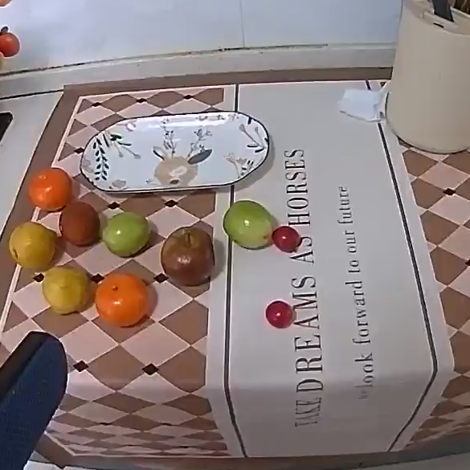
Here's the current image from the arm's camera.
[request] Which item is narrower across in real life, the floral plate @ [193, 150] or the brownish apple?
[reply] brownish apple
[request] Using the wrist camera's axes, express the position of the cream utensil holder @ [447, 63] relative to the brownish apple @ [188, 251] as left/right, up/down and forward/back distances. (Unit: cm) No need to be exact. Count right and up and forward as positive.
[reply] (+32, +24, +5)
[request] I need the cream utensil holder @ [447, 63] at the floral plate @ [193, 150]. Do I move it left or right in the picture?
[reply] left
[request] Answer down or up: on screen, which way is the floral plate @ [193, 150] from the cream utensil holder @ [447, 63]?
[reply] down
